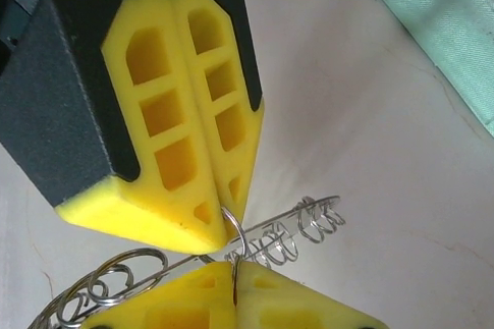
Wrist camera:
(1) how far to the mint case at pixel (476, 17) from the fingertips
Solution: roughly 321 millimeters
